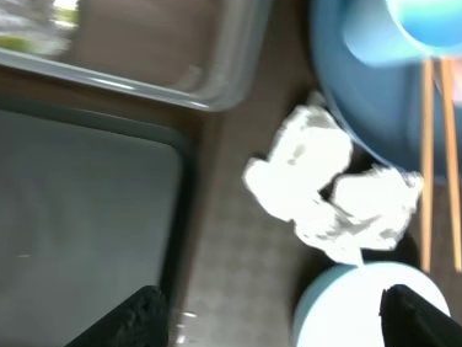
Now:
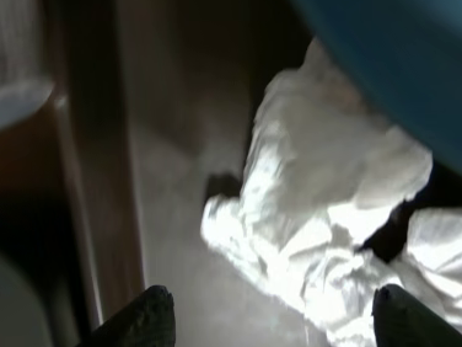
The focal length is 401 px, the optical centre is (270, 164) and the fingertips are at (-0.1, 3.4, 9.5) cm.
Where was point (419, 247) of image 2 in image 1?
[340, 193]
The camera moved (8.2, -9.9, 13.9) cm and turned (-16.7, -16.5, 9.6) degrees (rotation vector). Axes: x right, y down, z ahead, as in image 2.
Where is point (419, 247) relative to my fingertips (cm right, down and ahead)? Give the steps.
In image 1: (340, 193)
Lens distortion: small
Without the rotation = (340, 193) rotated by (16.7, 16.5, -9.6) degrees = (467, 47)
Parallax in y = 47 - 247 = -200 px
Pixels from centre = 47 - 164 = -117 px
Depth = (focal length · move down - pixels from centre · move ahead) / parallax = (401 · (-9.9) - (-117) · 13.9) / (-200) = (-3969.9 - (-1626.3)) / (-200) = -2343.6 / (-200) = 11.7 cm
Right of the camera = (x - centre x) · depth / focal length = (419 - 270) · 11.7 / 401 = 4.3 cm
Down from the camera = (y - centre y) · depth / focal length = (247 - 164) · 11.7 / 401 = 2.4 cm
From the fingertips = (right, down, depth) - fingertips = (4.3, 2.4, 11.7) - (-0.1, 3.4, 9.5) = (4.4, -1.0, 2.2) cm
Between the fingers? no
